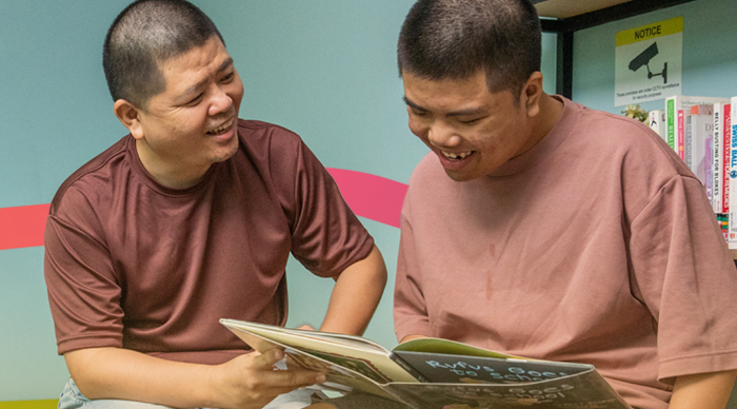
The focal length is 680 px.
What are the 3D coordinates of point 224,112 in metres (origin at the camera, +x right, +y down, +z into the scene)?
(-0.24, -0.16, 1.15)

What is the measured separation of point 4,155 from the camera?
2.46 m

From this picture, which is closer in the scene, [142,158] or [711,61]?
[142,158]

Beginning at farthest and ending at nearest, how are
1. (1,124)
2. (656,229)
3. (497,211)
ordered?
1. (1,124)
2. (497,211)
3. (656,229)

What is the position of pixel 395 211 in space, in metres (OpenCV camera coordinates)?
(0.09, 0.02, 2.24)

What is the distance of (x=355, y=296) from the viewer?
1.24 metres

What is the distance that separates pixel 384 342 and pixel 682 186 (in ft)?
5.06

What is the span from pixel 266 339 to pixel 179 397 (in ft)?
1.17

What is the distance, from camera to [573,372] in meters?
0.65

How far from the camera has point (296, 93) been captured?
2.57 m

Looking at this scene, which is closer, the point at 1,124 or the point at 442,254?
the point at 442,254

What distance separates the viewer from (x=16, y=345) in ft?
8.10

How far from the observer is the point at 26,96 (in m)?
2.51

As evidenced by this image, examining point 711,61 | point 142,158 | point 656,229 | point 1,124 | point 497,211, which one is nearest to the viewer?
point 656,229

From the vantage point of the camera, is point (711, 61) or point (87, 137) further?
point (87, 137)

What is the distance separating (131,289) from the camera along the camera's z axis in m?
1.18

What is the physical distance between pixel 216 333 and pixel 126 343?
16cm

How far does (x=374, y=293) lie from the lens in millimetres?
1269

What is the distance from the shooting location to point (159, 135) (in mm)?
1150

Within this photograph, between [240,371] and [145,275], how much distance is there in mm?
328

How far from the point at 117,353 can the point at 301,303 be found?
154 centimetres

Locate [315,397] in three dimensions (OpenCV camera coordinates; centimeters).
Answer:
(-8, 29, 101)

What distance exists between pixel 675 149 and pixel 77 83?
218 centimetres
